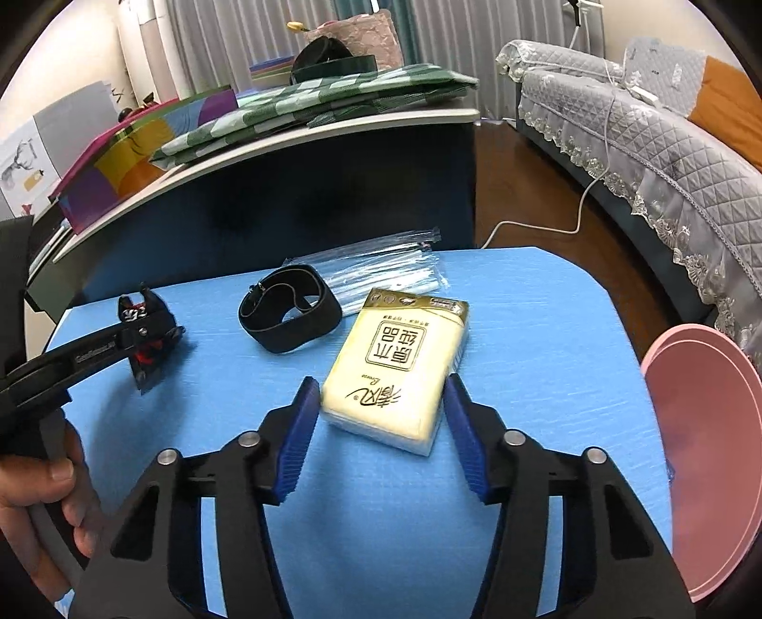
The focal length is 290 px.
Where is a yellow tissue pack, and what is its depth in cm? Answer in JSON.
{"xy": [398, 376], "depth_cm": 11.9}
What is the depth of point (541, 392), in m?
0.128
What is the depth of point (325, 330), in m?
0.165
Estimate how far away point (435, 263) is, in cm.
19.1
